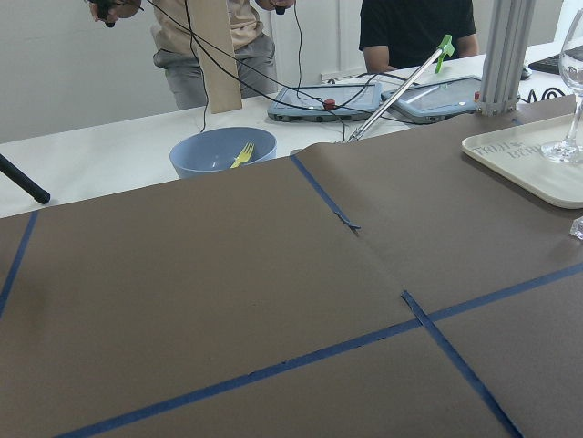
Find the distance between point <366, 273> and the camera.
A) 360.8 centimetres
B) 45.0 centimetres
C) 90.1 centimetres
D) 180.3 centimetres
B)
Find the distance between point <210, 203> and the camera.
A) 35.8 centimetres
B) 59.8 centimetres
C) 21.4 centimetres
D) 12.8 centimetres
B)
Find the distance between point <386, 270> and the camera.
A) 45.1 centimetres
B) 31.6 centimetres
A)
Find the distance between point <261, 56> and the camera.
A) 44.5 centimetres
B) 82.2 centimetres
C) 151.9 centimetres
C)
